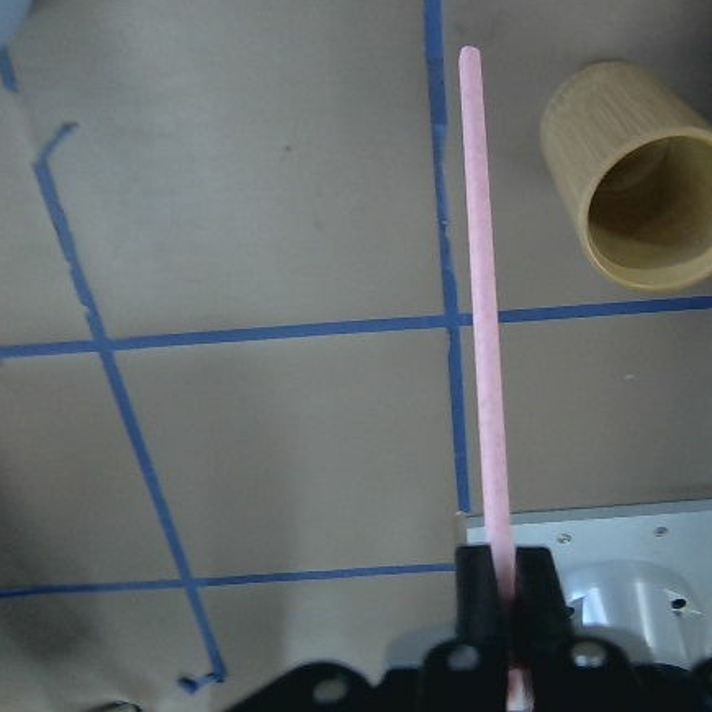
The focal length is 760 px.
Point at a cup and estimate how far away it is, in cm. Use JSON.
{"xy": [657, 189], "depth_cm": 44.4}
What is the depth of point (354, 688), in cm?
10.6
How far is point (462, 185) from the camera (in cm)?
47.8
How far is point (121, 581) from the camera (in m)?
0.653
